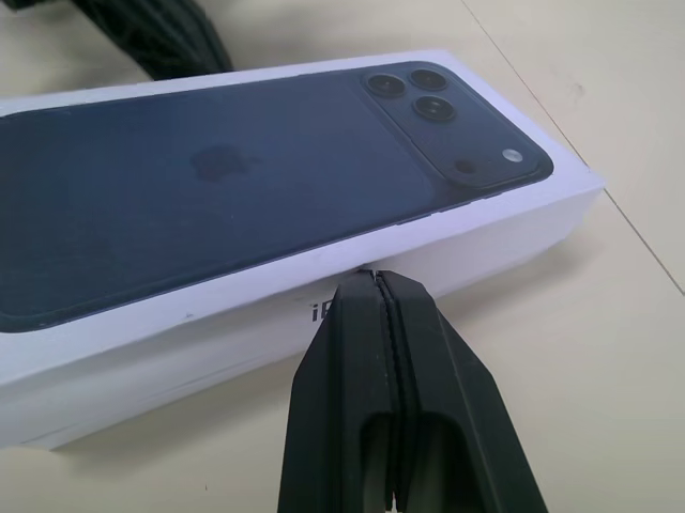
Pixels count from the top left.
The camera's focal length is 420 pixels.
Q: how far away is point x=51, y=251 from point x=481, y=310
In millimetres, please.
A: 124 mm
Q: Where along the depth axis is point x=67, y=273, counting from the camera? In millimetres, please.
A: 85 mm
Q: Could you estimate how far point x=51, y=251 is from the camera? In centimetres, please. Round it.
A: 9 cm
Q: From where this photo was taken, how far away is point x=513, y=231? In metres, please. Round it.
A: 0.12 m
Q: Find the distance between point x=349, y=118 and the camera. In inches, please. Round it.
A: 5 in
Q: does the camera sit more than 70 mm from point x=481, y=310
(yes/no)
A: Yes
